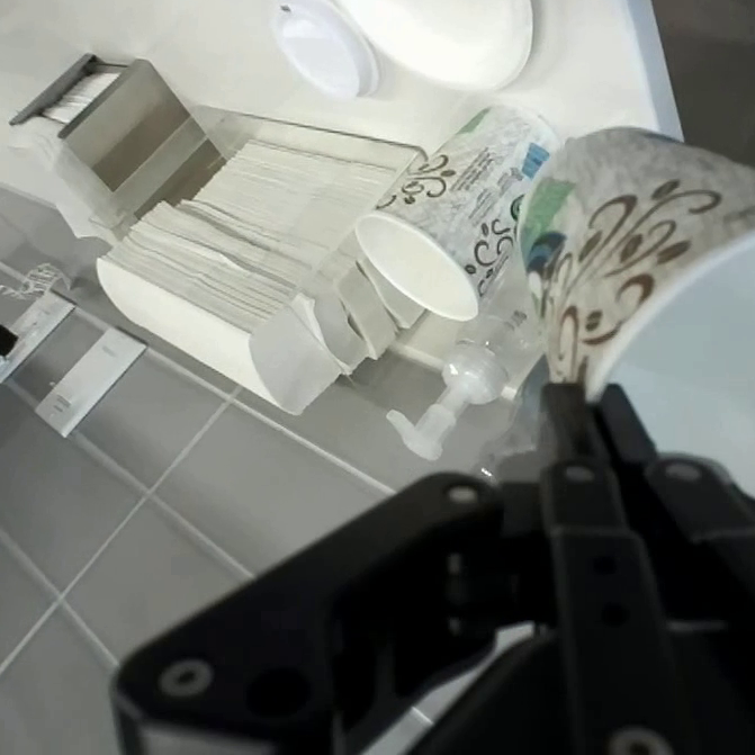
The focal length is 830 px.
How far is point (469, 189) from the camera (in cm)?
45.7
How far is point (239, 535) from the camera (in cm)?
60.9
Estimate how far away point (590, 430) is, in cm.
14.5
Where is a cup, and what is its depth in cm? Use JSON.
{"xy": [436, 233], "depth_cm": 44.1}
